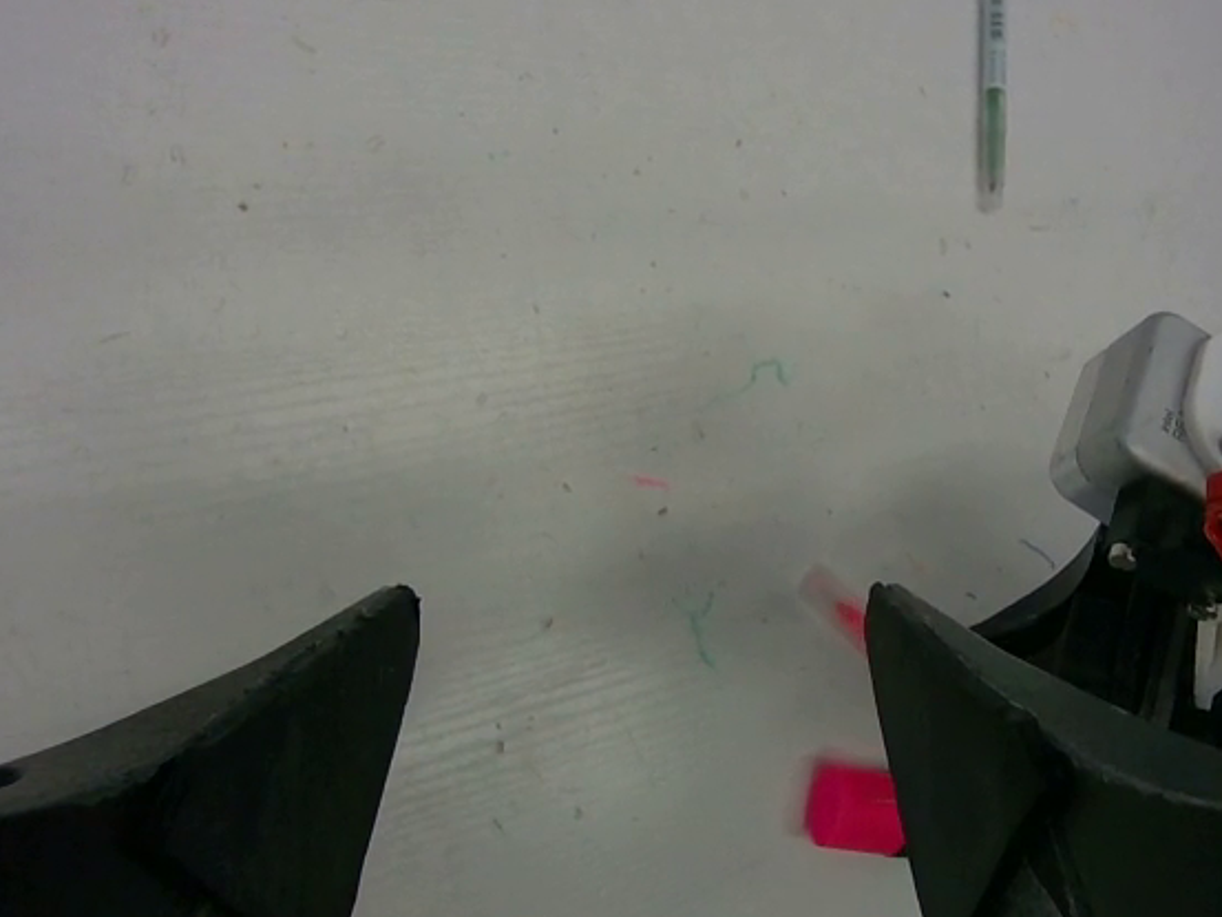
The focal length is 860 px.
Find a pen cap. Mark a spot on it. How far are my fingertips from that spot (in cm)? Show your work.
Where the fingertips would meet: at (651, 604), depth ≈ 14.8 cm
Pen cap: at (849, 814), depth ≈ 28.0 cm
Forward = object depth - fingertip depth = 28.0 - 14.8 = 13.2 cm
Right of the fingertips ≈ 5.7 cm
Down from the fingertips ≈ 9.1 cm
Total distance = √(forward² + right² + down²) = √(13.2² + 5.7² + 9.1²) = 17.0 cm
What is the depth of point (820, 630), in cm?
30.0
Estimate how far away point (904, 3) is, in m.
0.353
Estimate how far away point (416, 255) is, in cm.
24.2
